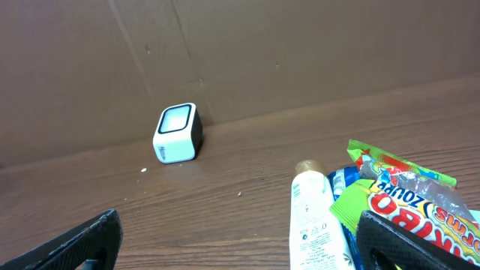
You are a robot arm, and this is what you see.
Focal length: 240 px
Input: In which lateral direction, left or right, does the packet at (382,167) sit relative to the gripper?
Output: right
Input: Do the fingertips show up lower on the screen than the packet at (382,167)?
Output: yes
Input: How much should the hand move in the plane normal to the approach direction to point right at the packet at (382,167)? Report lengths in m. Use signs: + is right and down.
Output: 0.159, 0.074
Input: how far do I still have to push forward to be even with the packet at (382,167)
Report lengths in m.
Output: 0.157
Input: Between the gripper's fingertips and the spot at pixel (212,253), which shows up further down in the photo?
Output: the spot at pixel (212,253)
